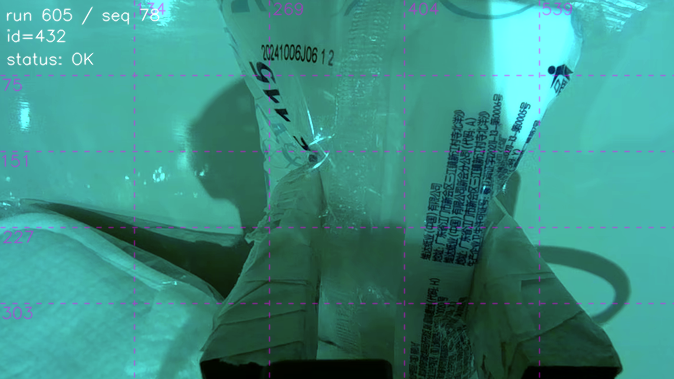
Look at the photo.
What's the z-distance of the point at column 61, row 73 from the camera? Approximately 0.140 metres.
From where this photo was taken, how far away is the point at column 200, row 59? About 0.129 metres.
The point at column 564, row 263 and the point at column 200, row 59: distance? Looks like 0.159 metres.
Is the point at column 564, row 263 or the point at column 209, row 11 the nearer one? The point at column 209, row 11 is closest.
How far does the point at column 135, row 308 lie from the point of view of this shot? Somewhere near 0.143 metres.
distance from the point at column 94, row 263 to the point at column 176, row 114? They're about 0.068 metres apart.
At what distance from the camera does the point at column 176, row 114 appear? Roughly 0.140 metres.
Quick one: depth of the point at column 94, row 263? It's 0.151 metres away.
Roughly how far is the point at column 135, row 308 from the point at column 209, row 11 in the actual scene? ~0.109 metres
